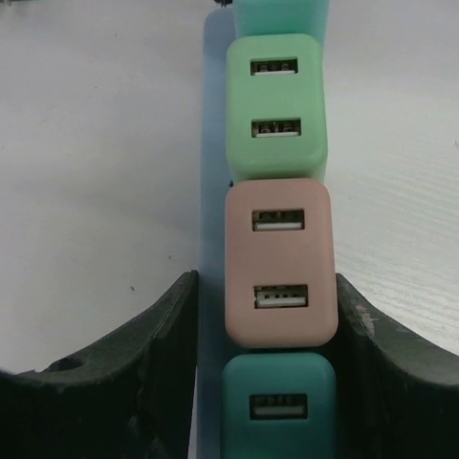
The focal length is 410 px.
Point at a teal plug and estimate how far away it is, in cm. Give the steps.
Location: (277, 384)
Edges: (223, 405), (335, 405)
Span in the image = 335 - 223 = 112 px
Physical span ~ 2.5 cm
Depth = focal length * physical span / span in the image = 410 * 2.5 / 112 = 9.2 cm
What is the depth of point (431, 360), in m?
0.073
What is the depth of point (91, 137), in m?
0.200
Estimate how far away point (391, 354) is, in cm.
7.8
